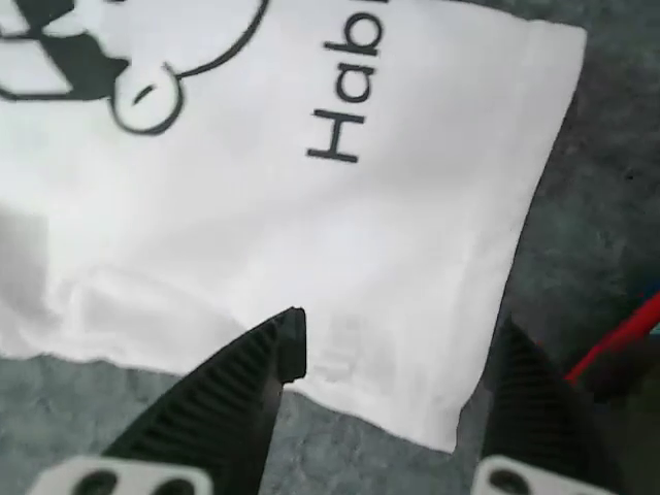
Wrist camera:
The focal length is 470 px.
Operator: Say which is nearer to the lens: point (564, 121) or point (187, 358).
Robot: point (564, 121)
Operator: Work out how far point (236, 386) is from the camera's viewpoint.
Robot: approx. 99 mm
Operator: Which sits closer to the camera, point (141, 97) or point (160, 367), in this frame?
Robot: point (141, 97)
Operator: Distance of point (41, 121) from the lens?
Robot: approx. 179 mm
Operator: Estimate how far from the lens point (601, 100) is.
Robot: approx. 165 mm
